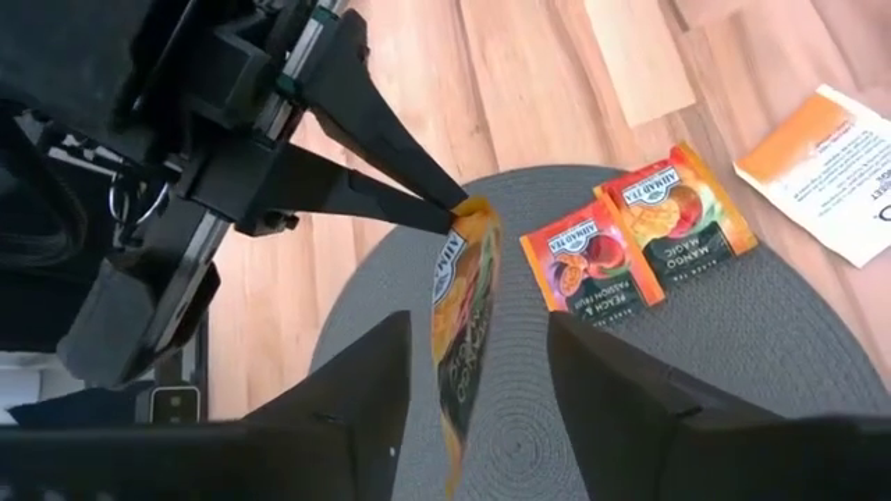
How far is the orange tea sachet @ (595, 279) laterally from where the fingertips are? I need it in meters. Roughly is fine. The lateral shift required before the jaws line up with the orange tea sachet @ (595, 279) is 0.08 m to the right.
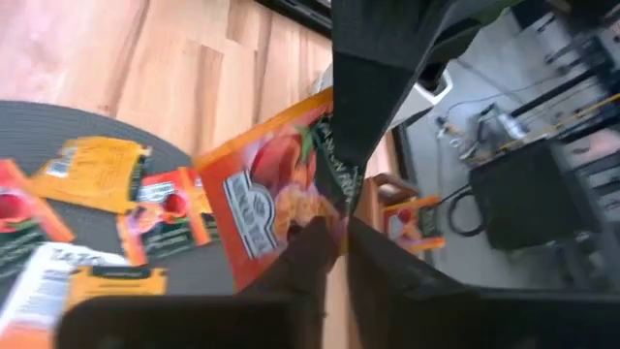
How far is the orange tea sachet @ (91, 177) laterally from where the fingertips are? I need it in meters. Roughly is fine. The lateral shift required before the jaws line up with the orange tea sachet @ (91, 177) is 0.19 m to the left.
